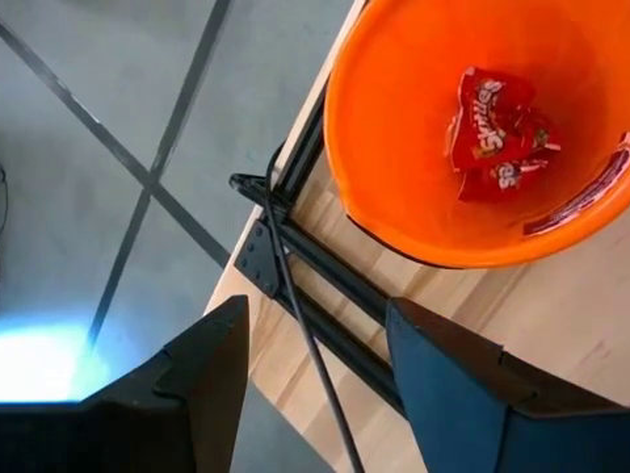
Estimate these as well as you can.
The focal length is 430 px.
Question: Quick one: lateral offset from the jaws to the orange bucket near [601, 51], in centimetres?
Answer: right: 15.7

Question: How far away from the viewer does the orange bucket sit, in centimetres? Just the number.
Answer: 22.0

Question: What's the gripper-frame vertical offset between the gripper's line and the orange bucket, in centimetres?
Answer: up: 7.3

